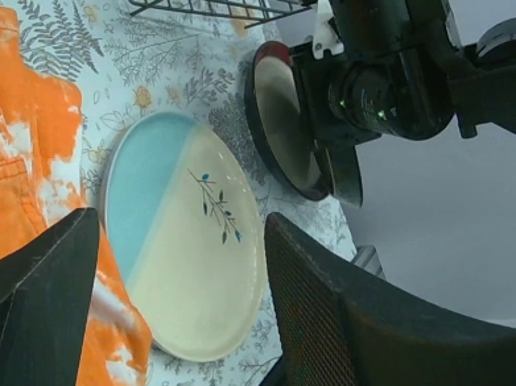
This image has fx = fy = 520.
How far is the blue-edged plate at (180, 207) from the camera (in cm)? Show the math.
Actual size ~ 20.6 cm
Edge pixels: (147, 118), (229, 352)
Apparent size = sqrt((229 - 147)**2 + (352 - 118)**2) = 248 px
Depth = focal length * actual size / apparent size = 520 * 20.6 / 248 = 43.2 cm
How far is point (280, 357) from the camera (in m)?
0.507
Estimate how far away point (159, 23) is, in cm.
49.6
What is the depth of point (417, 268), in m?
0.741
